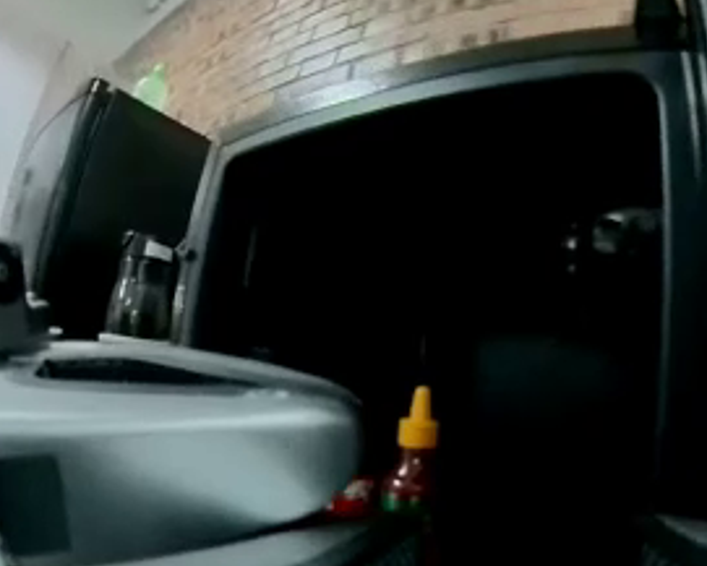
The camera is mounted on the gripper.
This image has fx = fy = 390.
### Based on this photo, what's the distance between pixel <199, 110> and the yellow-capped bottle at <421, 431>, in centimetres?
136.5 cm.

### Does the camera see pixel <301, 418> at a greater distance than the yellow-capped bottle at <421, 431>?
No.

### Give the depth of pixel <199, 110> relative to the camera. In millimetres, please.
1331 mm.

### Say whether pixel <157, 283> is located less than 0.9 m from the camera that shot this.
Yes.

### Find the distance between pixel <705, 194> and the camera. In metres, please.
0.110 m.

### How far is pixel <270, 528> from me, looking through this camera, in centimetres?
7.5 cm.

